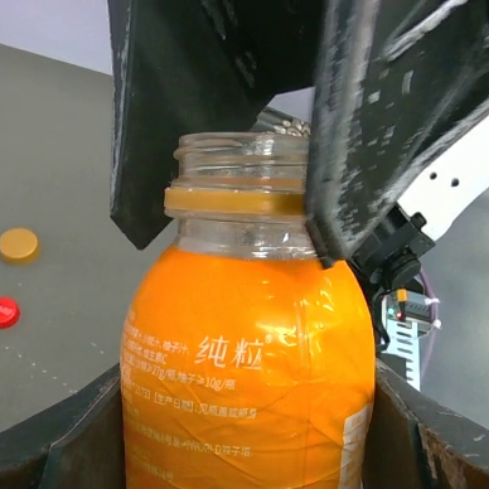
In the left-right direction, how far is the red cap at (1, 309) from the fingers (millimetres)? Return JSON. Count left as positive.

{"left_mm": 236}

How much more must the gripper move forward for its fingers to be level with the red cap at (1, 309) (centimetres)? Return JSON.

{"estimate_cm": 21.2}

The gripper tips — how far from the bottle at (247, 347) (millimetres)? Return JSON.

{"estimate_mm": 55}

